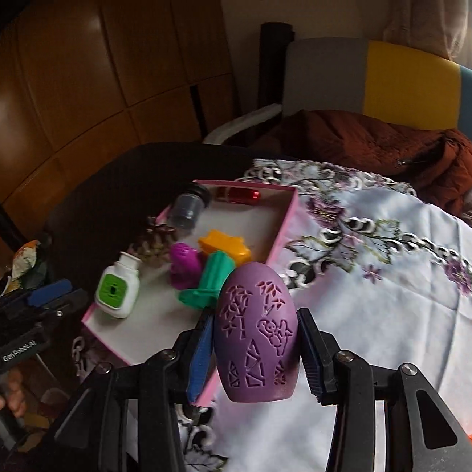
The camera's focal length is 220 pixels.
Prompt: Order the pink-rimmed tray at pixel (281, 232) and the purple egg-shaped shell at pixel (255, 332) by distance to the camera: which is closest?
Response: the purple egg-shaped shell

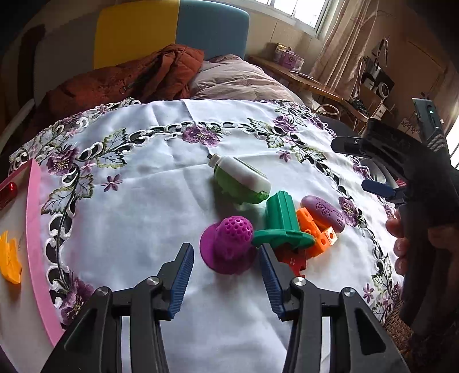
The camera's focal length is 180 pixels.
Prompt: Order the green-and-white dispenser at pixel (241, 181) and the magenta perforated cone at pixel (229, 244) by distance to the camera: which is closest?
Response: the magenta perforated cone

